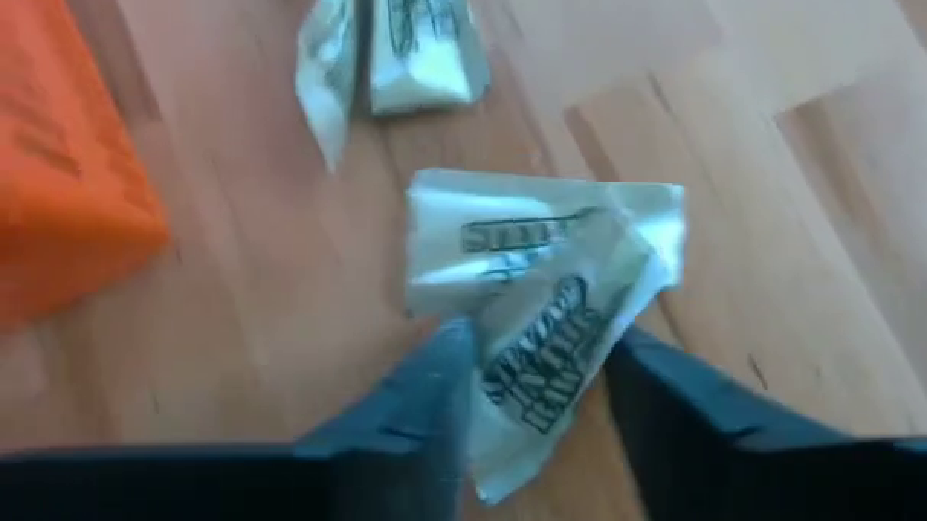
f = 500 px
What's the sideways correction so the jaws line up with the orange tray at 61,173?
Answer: 8.0 cm to the left
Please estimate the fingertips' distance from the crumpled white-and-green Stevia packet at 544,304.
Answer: 1.3 cm
